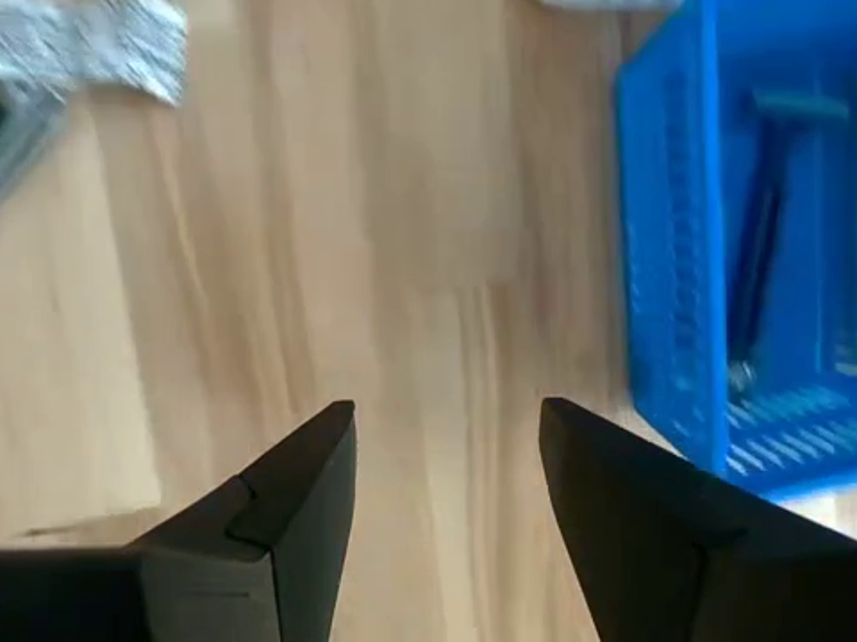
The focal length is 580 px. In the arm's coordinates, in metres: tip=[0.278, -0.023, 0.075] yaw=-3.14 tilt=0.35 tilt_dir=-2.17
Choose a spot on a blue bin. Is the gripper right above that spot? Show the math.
Blue bin: pixel (786, 232)
Spot straight below the gripper: (378, 355)
Offset right in the image: about 0.163 m
Offset up in the image: about 0.045 m
Image right, in the arm's axes = (cos(yaw), sin(yaw)) = (cos(-3.14), sin(-3.14)) = (-1.000, -0.002)
Image up, in the arm's axes = (-sin(yaw), cos(yaw)) = (0.002, -1.000)
Move = offset right * image right + offset up * image up = 0.163 * (-1.000, -0.002) + 0.045 * (0.002, -1.000) = (-0.163, -0.045) m
Goal = tip + move = (0.278, -0.023) + (-0.163, -0.045) = (0.115, -0.068) m
Length of the move = sqrt((-0.163)^2 + (-0.045)^2) = 0.169 m
Lined up (within 0.02 m)? 0.169 >= 0.02, so no
